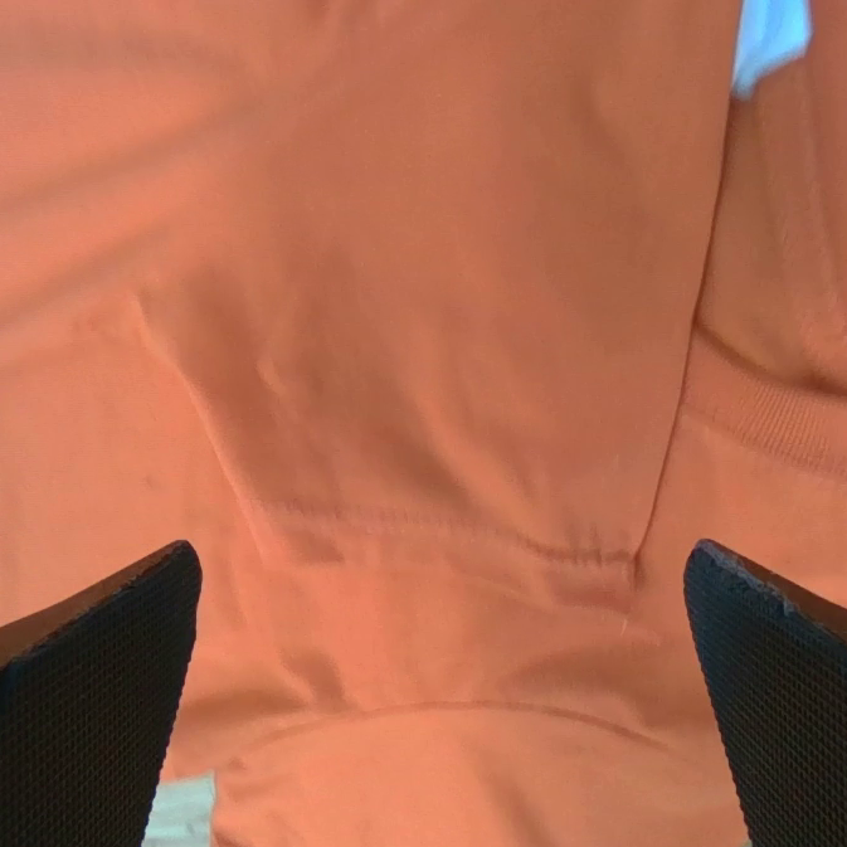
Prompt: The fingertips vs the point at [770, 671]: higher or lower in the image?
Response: higher

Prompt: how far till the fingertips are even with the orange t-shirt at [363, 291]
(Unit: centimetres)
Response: 10.6cm

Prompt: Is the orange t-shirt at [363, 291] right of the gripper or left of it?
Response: left

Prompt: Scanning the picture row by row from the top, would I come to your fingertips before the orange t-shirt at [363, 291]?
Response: no

